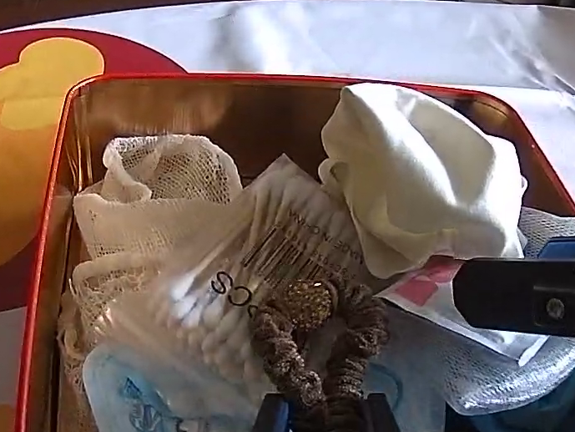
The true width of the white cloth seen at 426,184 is 6.1 cm.
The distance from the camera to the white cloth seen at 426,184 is 17.4 cm.
